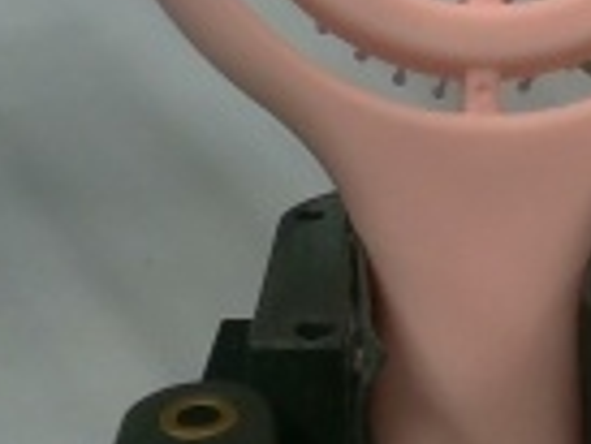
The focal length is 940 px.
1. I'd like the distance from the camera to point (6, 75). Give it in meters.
About 0.275 meters from the camera.
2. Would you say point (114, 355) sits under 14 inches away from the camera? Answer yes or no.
Yes
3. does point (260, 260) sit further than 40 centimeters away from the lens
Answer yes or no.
No
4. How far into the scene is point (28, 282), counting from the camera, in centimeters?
The camera is 22.9 centimeters from point (28, 282).
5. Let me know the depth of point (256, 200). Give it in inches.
It's roughly 9.5 inches from the lens.
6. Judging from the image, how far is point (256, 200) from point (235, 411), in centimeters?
Estimated: 17.0 centimeters.
